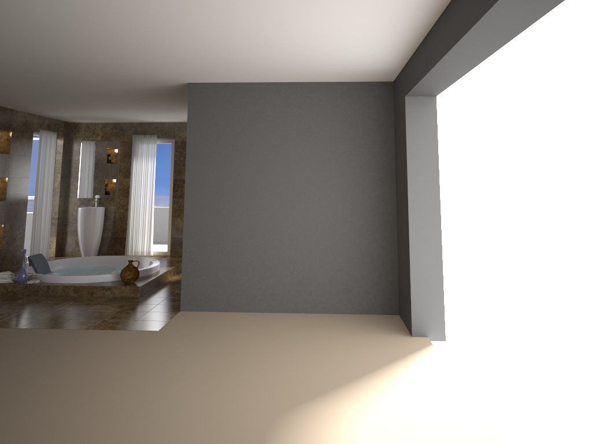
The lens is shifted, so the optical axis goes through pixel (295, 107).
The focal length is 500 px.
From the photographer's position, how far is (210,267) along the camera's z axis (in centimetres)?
541

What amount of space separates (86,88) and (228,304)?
10.1 ft

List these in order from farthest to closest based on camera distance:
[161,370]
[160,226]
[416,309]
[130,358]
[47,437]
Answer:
[160,226] > [416,309] > [130,358] > [161,370] > [47,437]

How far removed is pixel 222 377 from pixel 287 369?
0.48 meters

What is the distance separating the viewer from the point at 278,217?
5.46 m

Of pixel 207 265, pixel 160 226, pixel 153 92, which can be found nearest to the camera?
pixel 207 265

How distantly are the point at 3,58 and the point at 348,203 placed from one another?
3.69 m

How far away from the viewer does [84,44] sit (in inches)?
163

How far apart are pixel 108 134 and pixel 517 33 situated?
8.41 metres

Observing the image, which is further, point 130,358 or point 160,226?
point 160,226

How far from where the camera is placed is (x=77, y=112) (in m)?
8.24

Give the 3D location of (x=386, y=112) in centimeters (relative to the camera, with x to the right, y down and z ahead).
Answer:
(101, 6, 557)

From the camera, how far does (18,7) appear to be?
327 cm

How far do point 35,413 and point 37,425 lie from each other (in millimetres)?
166

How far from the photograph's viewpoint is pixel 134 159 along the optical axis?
9.50 m

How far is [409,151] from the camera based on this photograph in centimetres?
476

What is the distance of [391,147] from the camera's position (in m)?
5.51

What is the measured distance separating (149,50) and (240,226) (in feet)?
7.32

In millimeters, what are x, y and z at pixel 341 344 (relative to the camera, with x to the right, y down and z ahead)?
(394, 2036, 4278)

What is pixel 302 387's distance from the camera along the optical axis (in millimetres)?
3394

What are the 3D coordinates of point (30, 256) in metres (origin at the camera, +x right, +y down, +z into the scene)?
(-3.73, 2.11, 7.03)

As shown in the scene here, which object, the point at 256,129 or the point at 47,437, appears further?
the point at 256,129

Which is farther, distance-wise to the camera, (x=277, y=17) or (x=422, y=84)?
(x=422, y=84)
